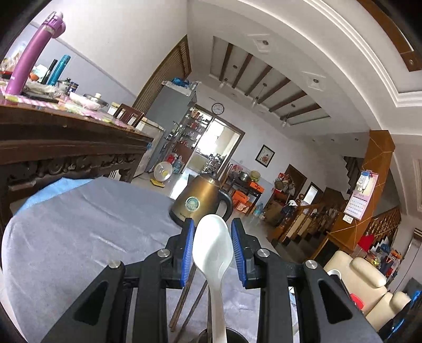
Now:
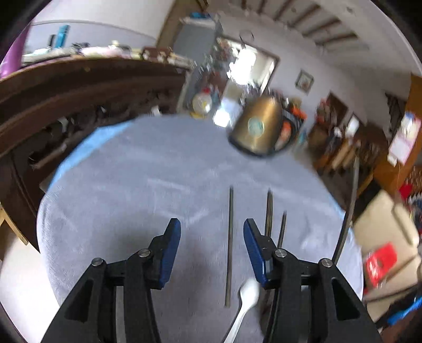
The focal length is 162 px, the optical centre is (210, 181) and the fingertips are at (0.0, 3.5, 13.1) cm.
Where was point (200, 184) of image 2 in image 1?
[132, 247]
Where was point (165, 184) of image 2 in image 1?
[103, 240]
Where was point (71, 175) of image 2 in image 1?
[36, 208]
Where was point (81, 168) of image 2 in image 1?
[44, 206]
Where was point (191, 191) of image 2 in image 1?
[124, 250]
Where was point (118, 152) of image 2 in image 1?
[74, 203]
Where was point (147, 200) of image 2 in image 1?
[87, 249]
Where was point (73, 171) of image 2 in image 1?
[38, 206]
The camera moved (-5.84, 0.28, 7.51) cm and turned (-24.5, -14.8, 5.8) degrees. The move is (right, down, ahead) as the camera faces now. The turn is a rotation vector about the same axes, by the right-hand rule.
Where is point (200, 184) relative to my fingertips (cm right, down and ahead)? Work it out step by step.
Match in image 1: (132, 247)
Lens distortion: too large to triangulate
Estimated depth ≈ 30.9 cm
Right of the camera ≈ -2.1 cm
Down from the camera ≈ 0.7 cm
From the fingertips = (right, down, depth) − fingertips = (-2.1, 0.7, 30.9) − (0.0, 3.5, 13.1) = (-2.1, -2.8, 17.8) cm
Would closing now pinch that exact spot? no
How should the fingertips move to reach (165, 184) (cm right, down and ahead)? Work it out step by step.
Match in image 1: (103, 240)
Lens distortion: too large to triangulate
Estimated depth ≈ 27.6 cm
Right of the camera ≈ -7.9 cm
Down from the camera ≈ 0.6 cm
From the fingertips = (right, down, depth) − fingertips = (-7.9, 0.6, 27.6) − (0.0, 3.5, 13.1) = (-7.9, -2.9, 14.5) cm
Would closing now pinch that exact spot? no
